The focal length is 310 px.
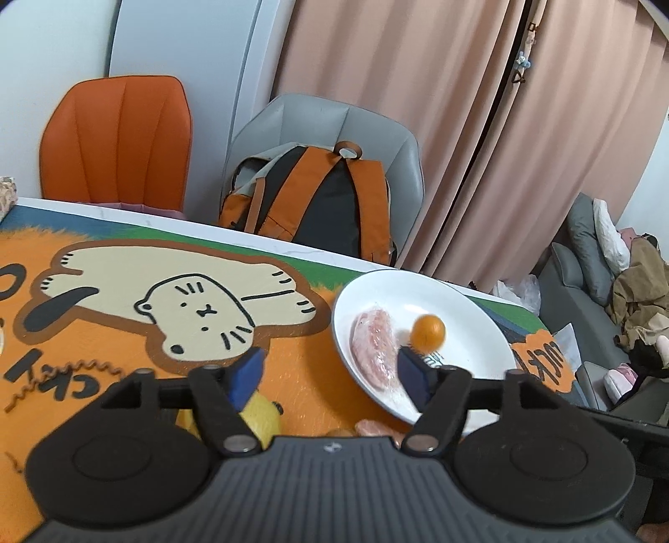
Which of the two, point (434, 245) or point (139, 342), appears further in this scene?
point (434, 245)

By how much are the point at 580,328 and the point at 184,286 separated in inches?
70.82

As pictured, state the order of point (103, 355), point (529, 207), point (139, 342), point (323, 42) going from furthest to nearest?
point (529, 207) > point (323, 42) > point (139, 342) > point (103, 355)

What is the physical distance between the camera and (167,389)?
86 millimetres

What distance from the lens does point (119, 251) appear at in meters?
0.304

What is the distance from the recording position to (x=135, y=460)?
4.5 cm

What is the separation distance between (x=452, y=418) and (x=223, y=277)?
0.976ft

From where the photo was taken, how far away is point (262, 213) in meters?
0.578

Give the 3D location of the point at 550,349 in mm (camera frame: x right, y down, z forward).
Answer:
(340, 111, 384)

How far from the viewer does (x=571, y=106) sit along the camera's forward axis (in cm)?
106.1

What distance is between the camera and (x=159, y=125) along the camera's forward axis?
687 mm

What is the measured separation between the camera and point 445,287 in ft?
1.164

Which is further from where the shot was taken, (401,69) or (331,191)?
(401,69)

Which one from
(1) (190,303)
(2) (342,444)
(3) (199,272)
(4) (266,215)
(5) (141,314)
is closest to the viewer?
(2) (342,444)

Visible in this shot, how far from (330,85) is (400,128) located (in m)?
0.672

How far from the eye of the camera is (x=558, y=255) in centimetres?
155.5

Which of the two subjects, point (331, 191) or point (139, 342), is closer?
point (139, 342)

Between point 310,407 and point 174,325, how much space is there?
0.141 meters

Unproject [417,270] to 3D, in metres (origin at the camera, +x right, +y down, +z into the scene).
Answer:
(0.480, -0.047, 1.689)

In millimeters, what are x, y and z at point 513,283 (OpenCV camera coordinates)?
(1218, 33, 1818)

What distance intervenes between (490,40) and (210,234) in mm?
1411

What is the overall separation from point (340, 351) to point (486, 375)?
0.557ft

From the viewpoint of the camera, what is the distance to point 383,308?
0.322m
